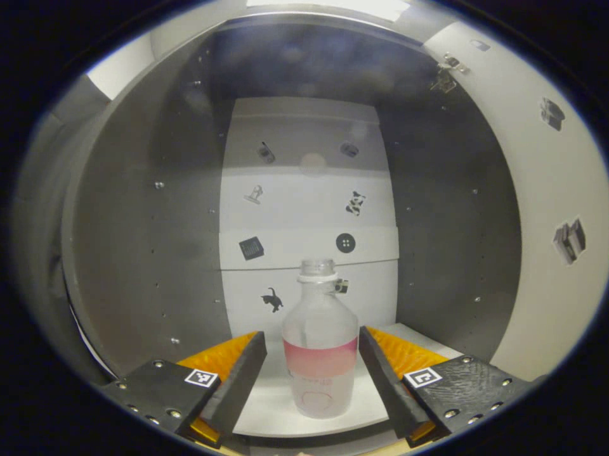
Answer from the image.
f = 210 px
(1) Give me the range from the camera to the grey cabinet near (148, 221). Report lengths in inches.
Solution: ~5.6in
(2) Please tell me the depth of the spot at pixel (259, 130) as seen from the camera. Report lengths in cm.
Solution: ~41.9cm
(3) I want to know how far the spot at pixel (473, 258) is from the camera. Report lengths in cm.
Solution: ~21.1cm
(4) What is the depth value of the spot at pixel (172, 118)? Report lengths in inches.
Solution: ~6.1in
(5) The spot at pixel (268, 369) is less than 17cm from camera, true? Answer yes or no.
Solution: no
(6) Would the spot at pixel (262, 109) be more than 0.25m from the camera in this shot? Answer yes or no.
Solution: yes
